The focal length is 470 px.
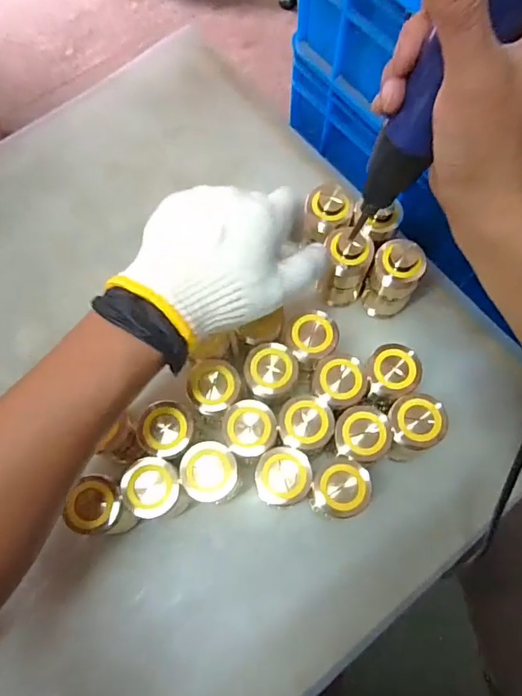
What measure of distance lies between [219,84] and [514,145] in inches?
16.02

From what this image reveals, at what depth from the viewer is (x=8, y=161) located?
0.50m

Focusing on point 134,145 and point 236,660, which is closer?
point 236,660

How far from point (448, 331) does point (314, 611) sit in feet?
0.90

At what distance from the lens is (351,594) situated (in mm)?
361

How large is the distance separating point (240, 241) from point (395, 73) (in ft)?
0.40

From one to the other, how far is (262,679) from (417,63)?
42.2 centimetres

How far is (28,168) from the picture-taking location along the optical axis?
495 mm

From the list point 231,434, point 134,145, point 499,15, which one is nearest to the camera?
point 499,15

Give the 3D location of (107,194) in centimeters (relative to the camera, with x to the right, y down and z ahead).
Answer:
(-15.1, -15.0, 47.5)

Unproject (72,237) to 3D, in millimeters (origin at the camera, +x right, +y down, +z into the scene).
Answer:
(-181, -104, 461)

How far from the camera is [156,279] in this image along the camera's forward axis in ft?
0.93

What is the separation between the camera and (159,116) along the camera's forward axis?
508 mm

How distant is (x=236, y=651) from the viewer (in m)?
0.35

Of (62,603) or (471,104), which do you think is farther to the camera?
(62,603)

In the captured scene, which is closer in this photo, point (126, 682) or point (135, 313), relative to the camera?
point (135, 313)

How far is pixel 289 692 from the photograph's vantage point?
341mm

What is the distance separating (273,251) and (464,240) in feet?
0.37

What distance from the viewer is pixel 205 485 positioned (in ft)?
1.06

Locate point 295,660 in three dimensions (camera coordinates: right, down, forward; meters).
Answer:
(0.027, 0.242, 0.348)

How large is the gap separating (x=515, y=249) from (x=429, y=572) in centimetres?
26.0

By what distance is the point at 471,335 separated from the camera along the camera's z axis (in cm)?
43.1

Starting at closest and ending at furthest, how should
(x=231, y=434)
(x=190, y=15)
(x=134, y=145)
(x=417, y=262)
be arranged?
1. (x=231, y=434)
2. (x=417, y=262)
3. (x=134, y=145)
4. (x=190, y=15)
